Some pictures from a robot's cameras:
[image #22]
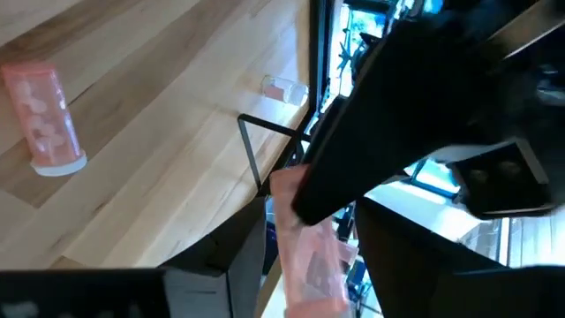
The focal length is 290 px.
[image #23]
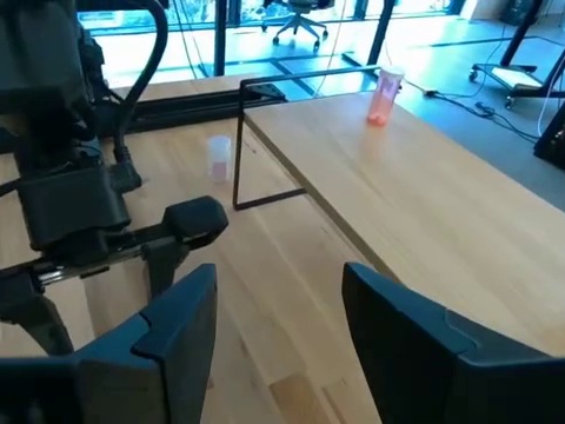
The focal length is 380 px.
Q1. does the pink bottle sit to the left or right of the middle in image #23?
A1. right

